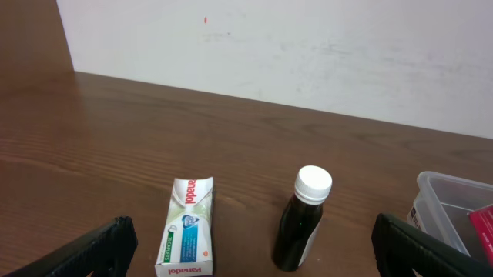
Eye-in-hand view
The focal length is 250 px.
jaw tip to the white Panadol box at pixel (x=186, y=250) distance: 6.5 in
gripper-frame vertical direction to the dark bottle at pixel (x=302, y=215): down
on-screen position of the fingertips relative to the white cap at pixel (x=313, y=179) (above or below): below
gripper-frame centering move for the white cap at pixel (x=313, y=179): 2.2 in right / 2.1 in down
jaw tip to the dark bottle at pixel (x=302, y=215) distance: 5.4 in
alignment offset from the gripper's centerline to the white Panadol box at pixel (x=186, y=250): 2.3 in left / 4.9 in down
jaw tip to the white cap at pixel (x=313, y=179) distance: 5.1 in
